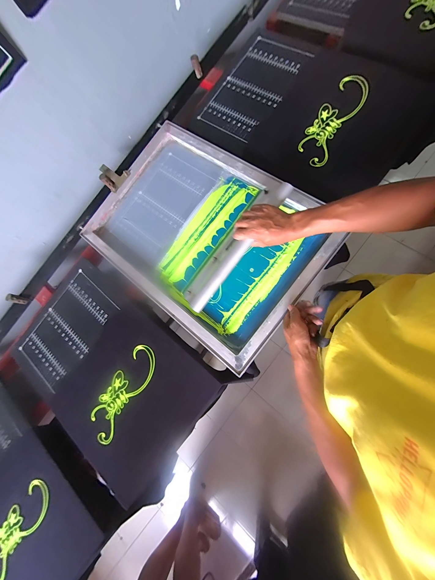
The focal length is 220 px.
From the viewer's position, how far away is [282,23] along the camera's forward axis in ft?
2.299

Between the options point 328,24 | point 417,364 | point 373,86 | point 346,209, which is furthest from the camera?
point 328,24

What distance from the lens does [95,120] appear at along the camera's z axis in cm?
68.1

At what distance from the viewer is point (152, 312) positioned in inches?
26.59

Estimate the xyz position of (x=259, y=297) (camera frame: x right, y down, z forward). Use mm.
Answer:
(108, 19, 564)

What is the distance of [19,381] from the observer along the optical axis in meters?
0.703

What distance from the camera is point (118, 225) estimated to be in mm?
695

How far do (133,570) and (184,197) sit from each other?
1.954 m

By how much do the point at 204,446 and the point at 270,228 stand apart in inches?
52.47

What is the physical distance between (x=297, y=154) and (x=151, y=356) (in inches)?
27.54

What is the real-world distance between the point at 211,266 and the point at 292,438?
1.195 metres

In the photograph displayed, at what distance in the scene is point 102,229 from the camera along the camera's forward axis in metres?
0.710

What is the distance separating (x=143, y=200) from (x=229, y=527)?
2238 mm

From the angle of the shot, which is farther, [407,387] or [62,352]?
[62,352]

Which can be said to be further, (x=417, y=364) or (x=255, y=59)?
(x=255, y=59)

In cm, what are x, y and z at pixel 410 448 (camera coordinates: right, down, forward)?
(17.1, 14.0, 19.3)

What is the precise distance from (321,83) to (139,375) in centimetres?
95.9

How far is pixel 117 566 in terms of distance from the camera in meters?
1.220

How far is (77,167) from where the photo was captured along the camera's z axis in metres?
0.710

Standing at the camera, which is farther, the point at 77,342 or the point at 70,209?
the point at 70,209

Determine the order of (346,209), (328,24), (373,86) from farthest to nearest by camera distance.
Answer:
(328,24) > (373,86) > (346,209)

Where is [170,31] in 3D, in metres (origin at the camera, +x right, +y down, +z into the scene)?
(-0.139, -0.767, 0.648)

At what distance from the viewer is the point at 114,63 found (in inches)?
24.18
